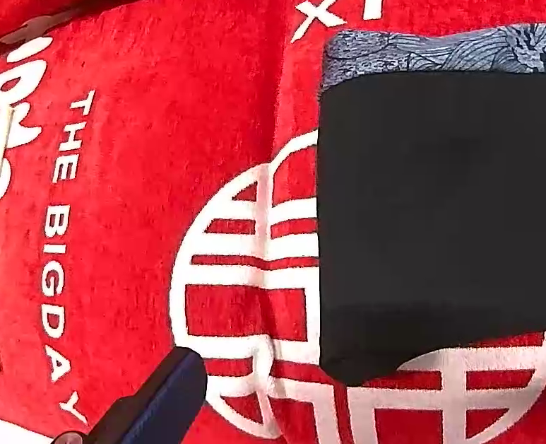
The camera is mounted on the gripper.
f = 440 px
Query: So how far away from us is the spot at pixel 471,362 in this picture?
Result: 26.8 cm
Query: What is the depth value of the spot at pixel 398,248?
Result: 23.1 cm
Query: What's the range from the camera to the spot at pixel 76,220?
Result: 39.5 cm
